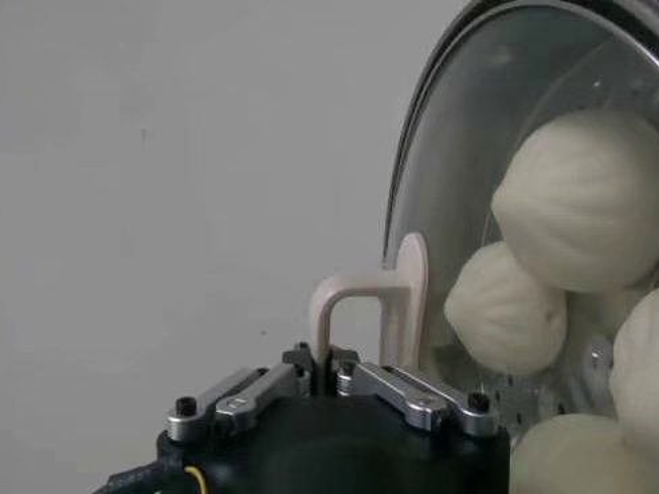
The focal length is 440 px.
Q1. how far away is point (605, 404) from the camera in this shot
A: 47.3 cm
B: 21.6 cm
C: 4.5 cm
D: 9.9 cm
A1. B

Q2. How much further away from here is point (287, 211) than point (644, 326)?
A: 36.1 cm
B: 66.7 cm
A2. A

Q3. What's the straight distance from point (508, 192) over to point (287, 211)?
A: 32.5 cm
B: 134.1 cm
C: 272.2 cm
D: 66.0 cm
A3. A

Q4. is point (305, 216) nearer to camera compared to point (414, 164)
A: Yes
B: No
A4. B

